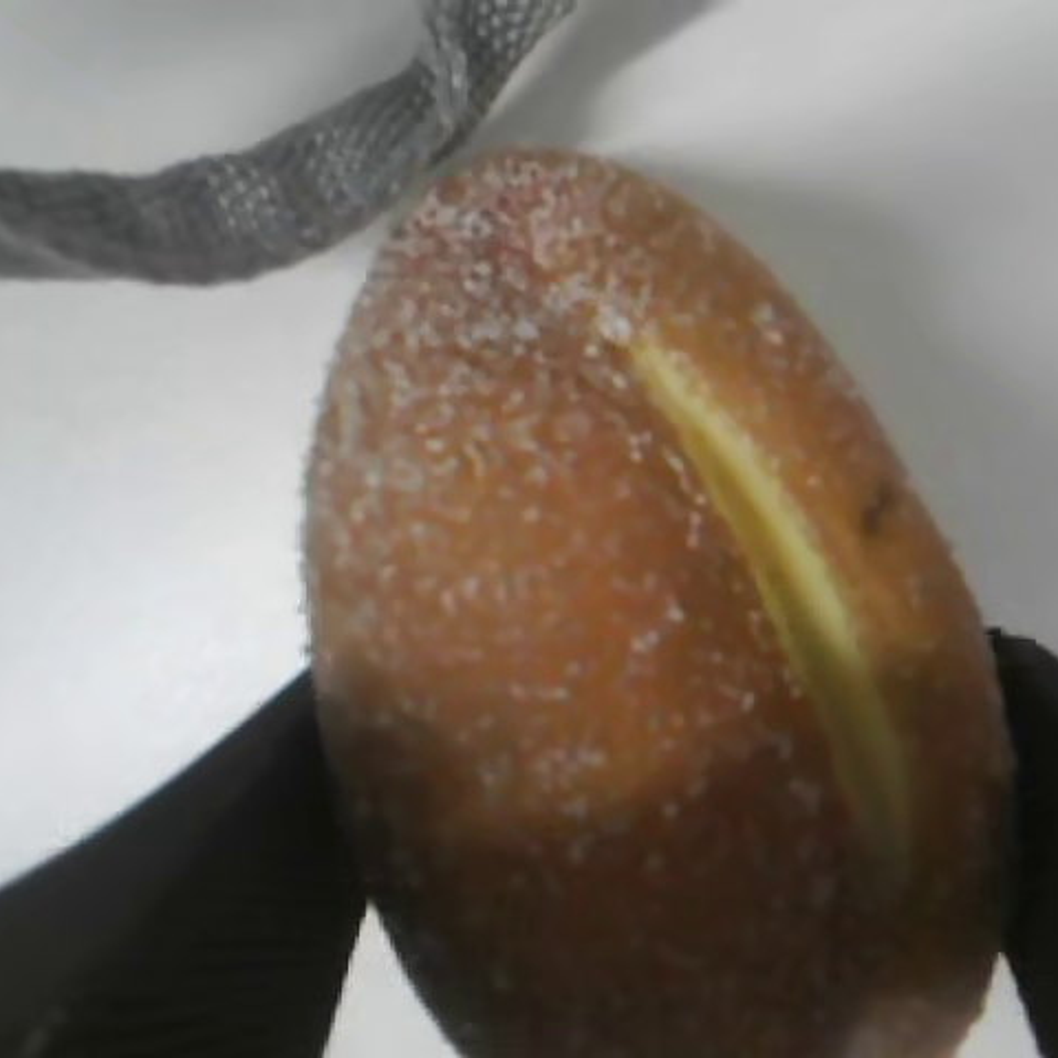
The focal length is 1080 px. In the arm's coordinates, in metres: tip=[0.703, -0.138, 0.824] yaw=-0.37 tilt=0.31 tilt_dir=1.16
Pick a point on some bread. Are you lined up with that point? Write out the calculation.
Bread: at (640, 618)
Going straight down, the gripper lands at: (678, 716)
Gap right in the picture: about -0.004 m
Gap up in the picture: about 0.019 m
Picture right, in the arm's axes = (cos(yaw), sin(yaw)) = (cos(-0.37), sin(-0.37)) = (0.932, -0.362)
Picture up, in the arm's axes = (-sin(yaw), cos(yaw)) = (0.362, 0.932)
Move = gap right * picture right + gap up * picture up = -0.004 * (0.932, -0.362) + 0.019 * (0.362, 0.932) = (0.003, 0.019) m
New position = tip + move = (0.703, -0.138) + (0.003, 0.019) = (0.706, -0.119) m
Length of the move = sqrt(0.003^2 + 0.019^2) = 0.019 m
Lined up (within 0.02 m)? 0.019 < 0.02, so yes
